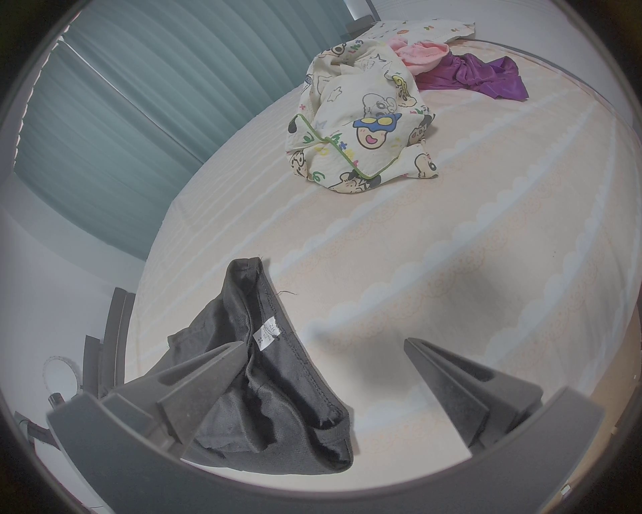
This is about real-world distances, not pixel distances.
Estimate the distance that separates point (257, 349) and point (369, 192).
191 mm or so.
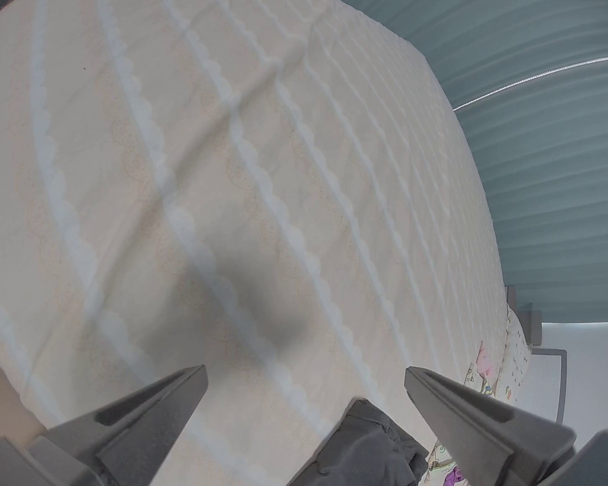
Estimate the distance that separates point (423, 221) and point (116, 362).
424 mm or so.
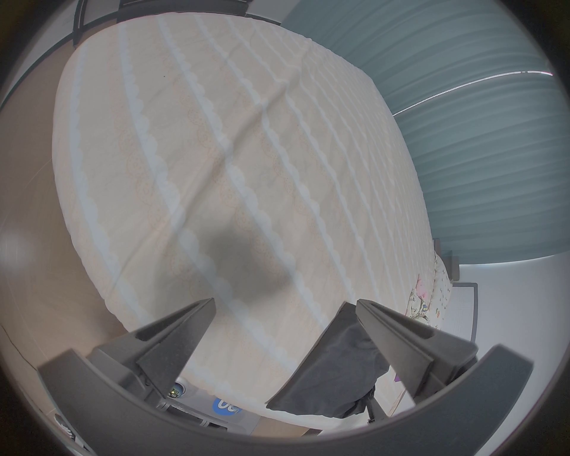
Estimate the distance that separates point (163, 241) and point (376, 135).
614 mm or so.
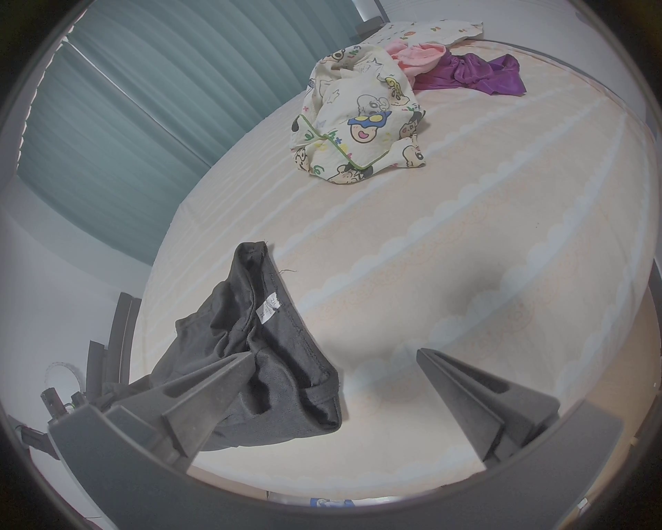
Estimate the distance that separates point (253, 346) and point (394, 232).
157 mm or so.
